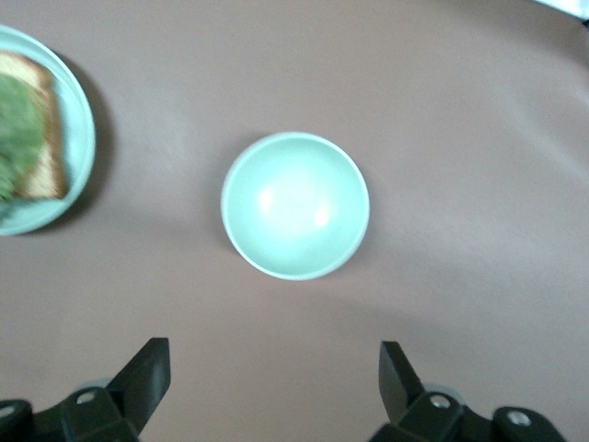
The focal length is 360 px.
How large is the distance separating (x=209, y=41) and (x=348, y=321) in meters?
0.34

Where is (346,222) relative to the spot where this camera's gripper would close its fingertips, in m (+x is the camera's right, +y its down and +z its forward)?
(0.059, -0.065, 0.189)

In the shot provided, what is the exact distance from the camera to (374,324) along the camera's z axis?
1.314ft

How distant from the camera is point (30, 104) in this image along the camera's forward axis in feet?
1.09

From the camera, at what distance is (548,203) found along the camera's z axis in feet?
1.30

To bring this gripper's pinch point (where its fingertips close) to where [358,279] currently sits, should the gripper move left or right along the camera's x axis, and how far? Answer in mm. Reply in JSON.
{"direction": "right", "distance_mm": 78}

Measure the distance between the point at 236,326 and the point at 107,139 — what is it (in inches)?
9.57

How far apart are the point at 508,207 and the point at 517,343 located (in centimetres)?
15.9

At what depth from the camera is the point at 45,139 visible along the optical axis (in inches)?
13.60

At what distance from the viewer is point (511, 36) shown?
377 mm

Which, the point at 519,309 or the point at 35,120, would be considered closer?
the point at 35,120

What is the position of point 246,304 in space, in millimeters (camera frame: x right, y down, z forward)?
(-56, 87, 393)

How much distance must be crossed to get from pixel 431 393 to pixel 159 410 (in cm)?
38.4

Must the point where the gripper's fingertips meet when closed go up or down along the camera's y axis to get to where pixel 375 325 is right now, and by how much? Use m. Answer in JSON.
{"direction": "down", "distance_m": 0.051}

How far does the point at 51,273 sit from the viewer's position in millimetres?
383

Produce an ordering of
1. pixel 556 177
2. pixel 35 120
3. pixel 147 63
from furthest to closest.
pixel 556 177, pixel 147 63, pixel 35 120

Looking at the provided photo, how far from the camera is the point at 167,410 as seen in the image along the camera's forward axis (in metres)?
0.40

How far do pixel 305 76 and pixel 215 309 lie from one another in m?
0.27

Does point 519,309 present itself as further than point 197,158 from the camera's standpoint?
Yes

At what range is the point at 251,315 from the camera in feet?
1.29

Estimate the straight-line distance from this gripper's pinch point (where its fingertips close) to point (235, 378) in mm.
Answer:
267

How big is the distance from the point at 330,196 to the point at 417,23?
0.672ft

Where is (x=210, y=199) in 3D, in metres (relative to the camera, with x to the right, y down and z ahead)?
(-0.093, -0.027, 0.382)

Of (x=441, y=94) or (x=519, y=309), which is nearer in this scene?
(x=441, y=94)

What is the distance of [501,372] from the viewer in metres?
0.41

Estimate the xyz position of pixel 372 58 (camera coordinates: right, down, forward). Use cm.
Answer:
(7.9, -17.6, 37.5)

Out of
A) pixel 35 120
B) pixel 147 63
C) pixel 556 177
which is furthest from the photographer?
pixel 556 177
